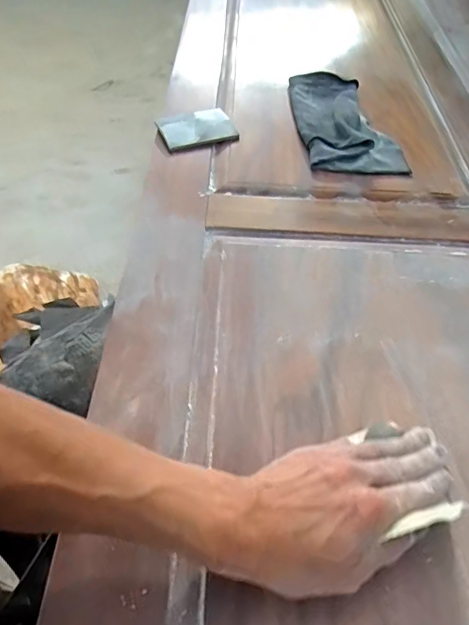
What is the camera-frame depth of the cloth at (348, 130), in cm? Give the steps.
Edges: (290, 77), (409, 174)
True span parallel to the image plane: about 21.9 cm
Span in pixels = sqrt((409 - 290)^2 + (174 - 77)^2) = 154 px
Focal length: about 500 px
Distance = focal length * true span / span in pixels = 500 * 21.9 / 154 = 71.1 cm
